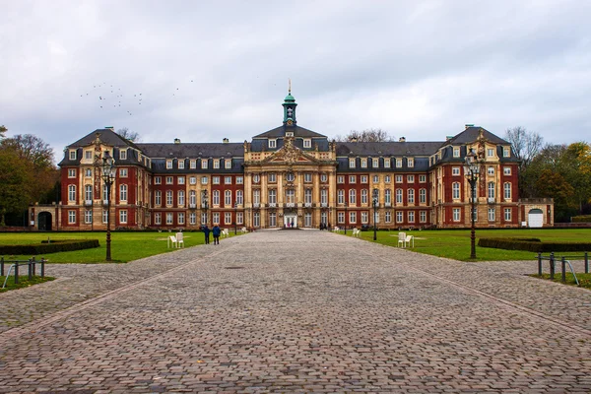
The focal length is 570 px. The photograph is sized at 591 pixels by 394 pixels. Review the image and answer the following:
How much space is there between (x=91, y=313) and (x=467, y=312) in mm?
7375

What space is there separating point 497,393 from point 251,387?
2685mm

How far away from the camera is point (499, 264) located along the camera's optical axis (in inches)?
880

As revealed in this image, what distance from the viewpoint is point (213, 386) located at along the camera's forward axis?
641 centimetres

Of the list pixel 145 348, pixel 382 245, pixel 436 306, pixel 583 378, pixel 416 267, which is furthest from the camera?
pixel 382 245

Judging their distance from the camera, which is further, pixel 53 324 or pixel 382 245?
pixel 382 245

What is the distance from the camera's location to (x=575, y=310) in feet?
37.0

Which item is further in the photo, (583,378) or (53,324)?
(53,324)

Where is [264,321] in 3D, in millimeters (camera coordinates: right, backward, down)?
(-552, -10156, 2218)

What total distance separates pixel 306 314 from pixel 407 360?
3553 millimetres

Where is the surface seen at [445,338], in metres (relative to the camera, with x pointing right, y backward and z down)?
(2.32, -8.80, 2.18)

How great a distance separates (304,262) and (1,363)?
54.5ft

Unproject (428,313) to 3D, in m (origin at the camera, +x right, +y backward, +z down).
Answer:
(2.57, -10.99, 2.25)

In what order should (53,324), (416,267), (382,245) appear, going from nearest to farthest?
(53,324) → (416,267) → (382,245)

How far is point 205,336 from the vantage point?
8977 millimetres

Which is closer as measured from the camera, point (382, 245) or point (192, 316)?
point (192, 316)

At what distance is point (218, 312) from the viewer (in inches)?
437

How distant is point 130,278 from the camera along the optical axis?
58.1 ft

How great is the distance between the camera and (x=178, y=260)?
2530 centimetres

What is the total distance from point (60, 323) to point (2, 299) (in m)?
3.67

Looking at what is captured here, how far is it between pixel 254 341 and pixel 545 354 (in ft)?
13.5

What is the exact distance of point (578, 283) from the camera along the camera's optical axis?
50.2 ft

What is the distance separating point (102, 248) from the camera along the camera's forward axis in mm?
34219
